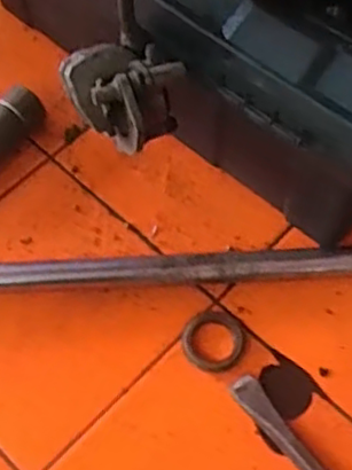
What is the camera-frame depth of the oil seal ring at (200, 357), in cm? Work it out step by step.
Opposite edges: (180, 340), (246, 340)
Actual size across the view ≈ 5.3 cm
Size in pixels = 246 − 180 = 66 px
Focal length ≈ 770 px
Depth = focal length × actual size / size in pixels = 770 × 5.3 / 66 = 61.8 cm
